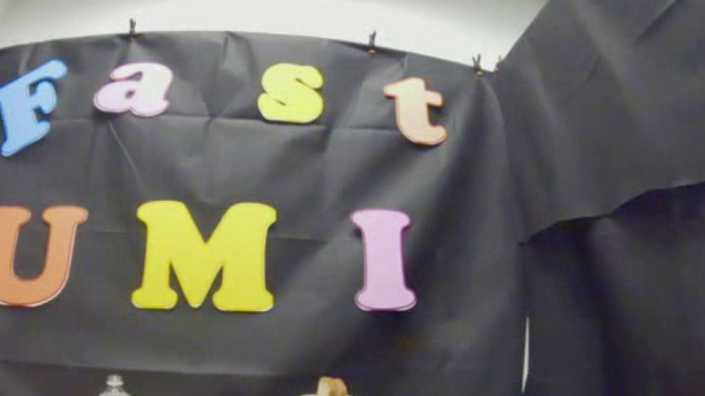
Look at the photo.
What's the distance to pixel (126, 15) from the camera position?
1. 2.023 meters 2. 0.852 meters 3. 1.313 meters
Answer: 3
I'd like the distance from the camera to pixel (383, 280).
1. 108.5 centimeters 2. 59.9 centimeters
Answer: 1
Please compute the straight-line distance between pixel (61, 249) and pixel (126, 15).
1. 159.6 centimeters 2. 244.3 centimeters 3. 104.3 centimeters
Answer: 3
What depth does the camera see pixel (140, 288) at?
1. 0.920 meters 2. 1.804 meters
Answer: 1
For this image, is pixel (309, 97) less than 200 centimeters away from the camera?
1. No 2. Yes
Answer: 2
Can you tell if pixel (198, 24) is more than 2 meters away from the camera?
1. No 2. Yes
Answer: 1
